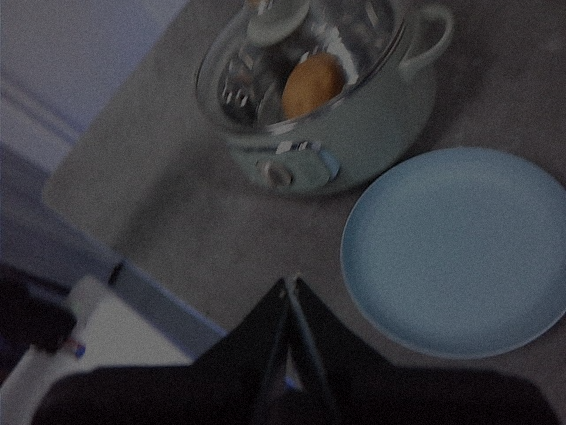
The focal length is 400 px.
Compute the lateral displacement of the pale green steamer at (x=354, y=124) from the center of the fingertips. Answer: right: 59 mm
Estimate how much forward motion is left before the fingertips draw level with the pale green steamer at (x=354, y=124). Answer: around 251 mm
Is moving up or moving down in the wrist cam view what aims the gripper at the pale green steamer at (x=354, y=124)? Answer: up
